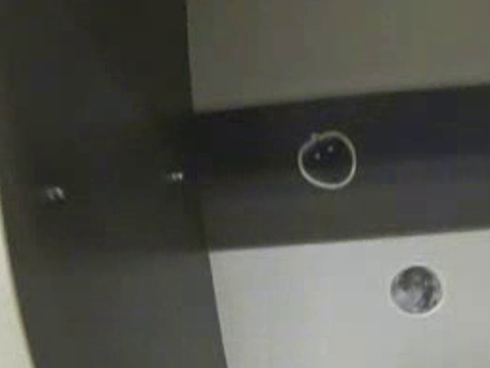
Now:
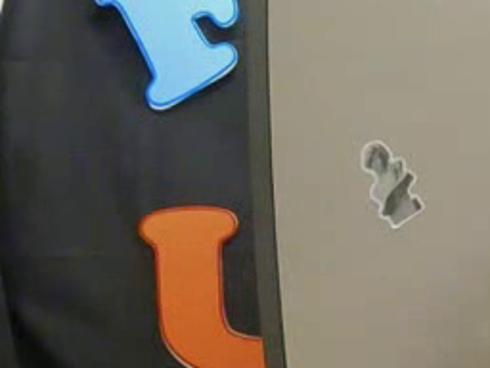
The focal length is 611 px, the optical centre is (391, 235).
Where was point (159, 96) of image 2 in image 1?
hidden
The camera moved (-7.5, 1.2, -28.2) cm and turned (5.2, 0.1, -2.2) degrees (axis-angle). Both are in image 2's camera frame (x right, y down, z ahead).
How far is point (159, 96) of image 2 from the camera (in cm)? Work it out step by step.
Match in image 1: hidden, so can't triangulate
Depth ≈ 97.6 cm
